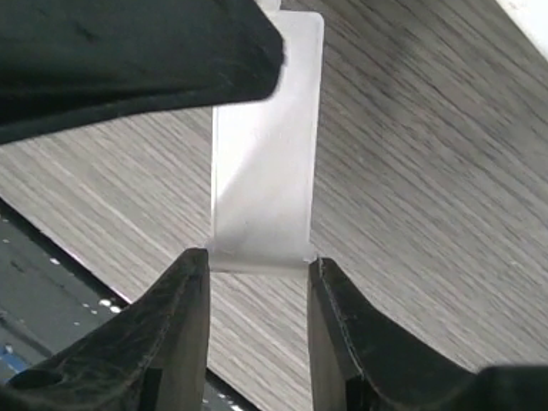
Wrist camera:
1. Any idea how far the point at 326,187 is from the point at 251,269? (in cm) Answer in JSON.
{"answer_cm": 3.8}
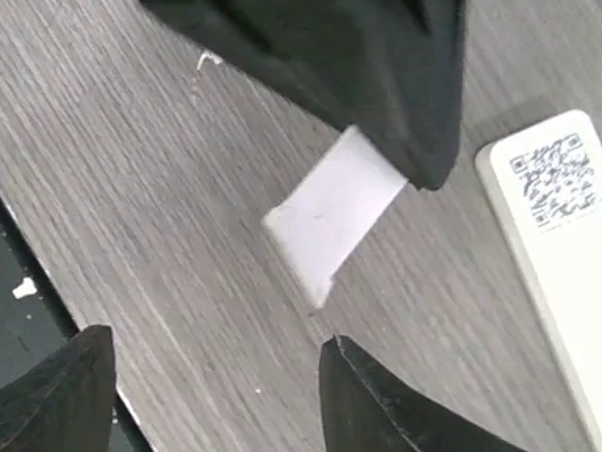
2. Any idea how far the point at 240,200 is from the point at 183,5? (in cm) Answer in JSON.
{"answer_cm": 13.4}
